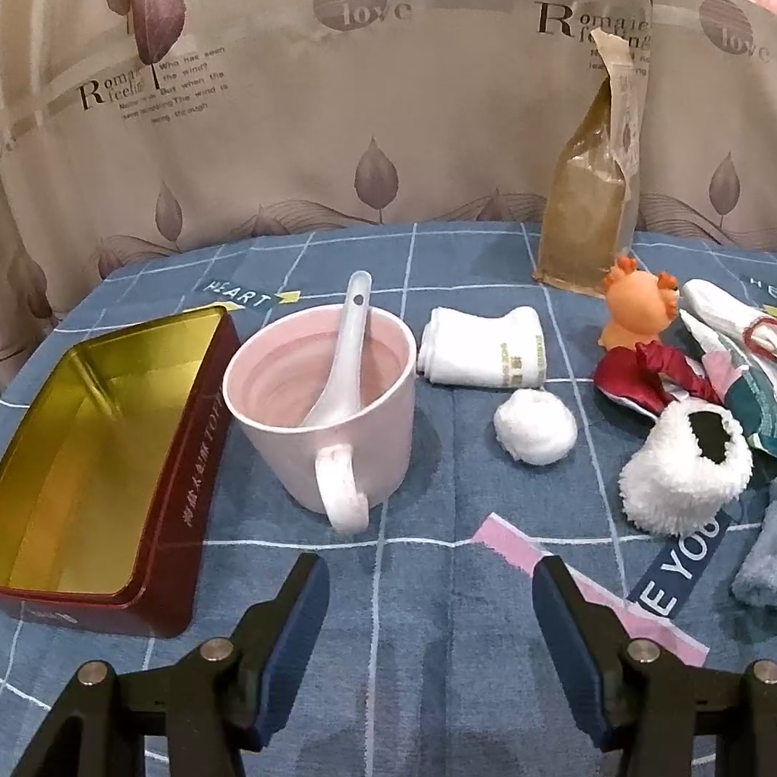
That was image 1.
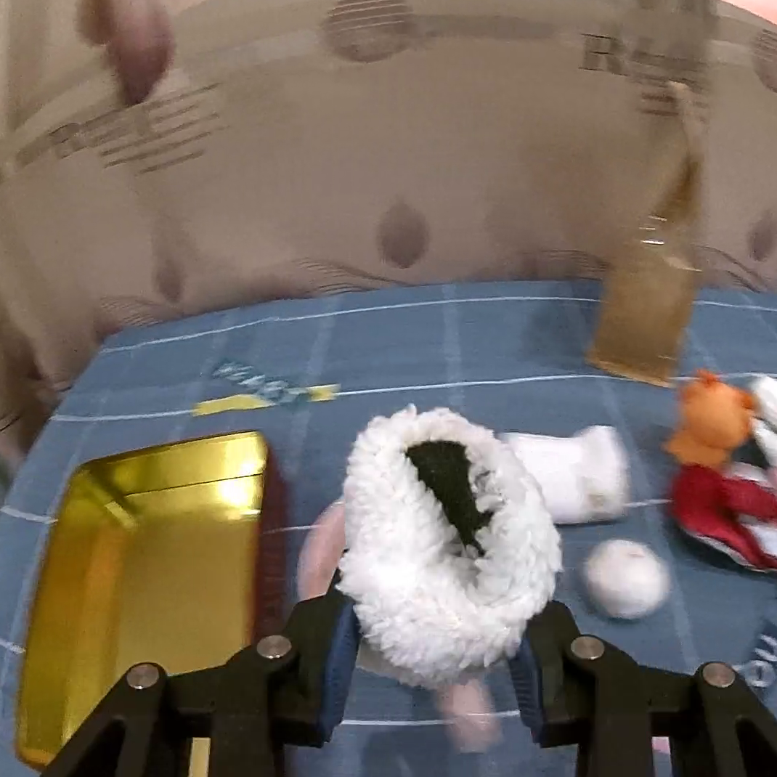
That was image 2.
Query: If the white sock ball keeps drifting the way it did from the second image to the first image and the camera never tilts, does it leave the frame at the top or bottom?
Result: Top.
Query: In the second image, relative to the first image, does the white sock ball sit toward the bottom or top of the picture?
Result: Bottom.
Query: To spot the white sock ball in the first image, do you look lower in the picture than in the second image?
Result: No.
